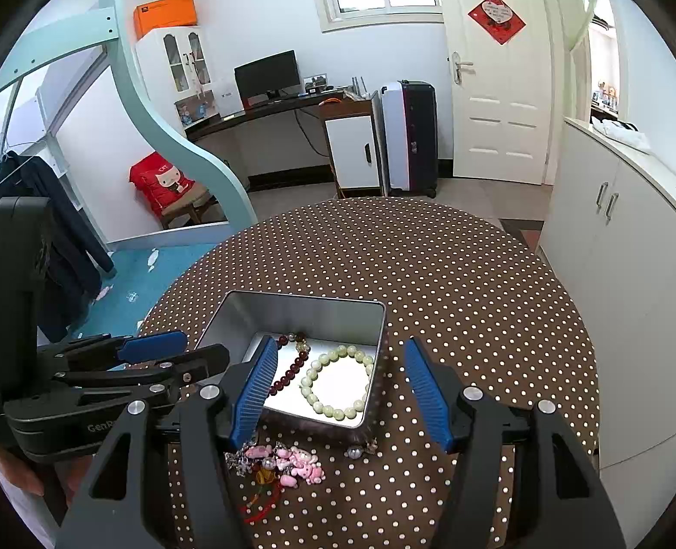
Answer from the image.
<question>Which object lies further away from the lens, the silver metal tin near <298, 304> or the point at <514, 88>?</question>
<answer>the point at <514, 88></answer>
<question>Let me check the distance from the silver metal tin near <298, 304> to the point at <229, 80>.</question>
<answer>around 90 inches</answer>
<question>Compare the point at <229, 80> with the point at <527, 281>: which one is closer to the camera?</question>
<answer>the point at <527, 281></answer>
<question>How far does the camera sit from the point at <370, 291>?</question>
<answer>around 11 inches</answer>
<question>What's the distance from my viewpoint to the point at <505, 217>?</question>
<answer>around 58 inches</answer>
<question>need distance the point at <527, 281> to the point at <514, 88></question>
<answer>around 77 inches</answer>
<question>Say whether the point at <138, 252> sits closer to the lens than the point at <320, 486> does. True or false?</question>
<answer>false</answer>
